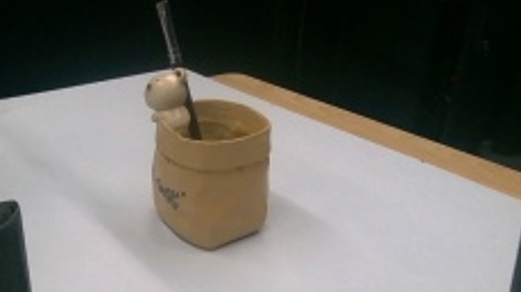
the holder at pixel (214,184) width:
7.6 cm.
